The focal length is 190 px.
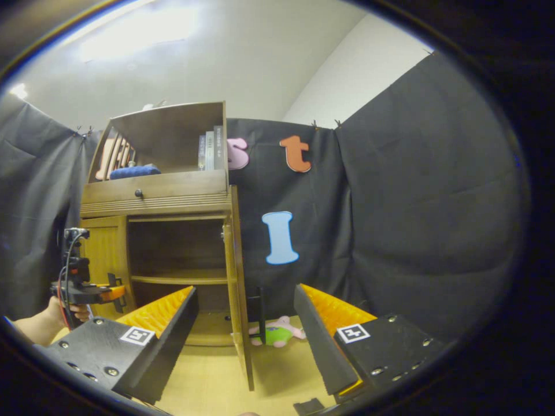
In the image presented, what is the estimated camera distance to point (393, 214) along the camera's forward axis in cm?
82.7

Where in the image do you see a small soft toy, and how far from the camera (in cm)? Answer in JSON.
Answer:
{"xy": [279, 334], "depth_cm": 53.1}

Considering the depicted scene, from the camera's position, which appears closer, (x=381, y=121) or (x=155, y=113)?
(x=155, y=113)

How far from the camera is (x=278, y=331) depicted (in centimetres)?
54.2

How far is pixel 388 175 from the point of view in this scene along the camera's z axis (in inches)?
34.55

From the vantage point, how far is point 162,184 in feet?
1.633

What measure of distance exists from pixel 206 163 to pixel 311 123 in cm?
105.1

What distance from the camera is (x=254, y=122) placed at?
1133 millimetres

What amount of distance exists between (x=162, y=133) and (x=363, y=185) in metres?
1.199

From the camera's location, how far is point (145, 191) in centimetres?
47.5

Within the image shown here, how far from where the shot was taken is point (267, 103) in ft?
7.112

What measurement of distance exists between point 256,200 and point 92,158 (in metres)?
1.062

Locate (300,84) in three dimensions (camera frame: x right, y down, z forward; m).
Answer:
(0.383, -1.761, 1.855)

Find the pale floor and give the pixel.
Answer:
(215,381)

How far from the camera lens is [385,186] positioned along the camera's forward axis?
895 mm

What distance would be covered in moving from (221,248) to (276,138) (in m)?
0.834

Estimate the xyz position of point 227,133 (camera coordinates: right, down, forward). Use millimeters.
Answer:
(-297, -540, 1052)

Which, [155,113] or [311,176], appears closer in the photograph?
[155,113]

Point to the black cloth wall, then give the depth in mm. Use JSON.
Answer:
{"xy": [395, 202], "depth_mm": 828}

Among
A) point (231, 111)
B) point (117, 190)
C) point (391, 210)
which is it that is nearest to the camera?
point (117, 190)
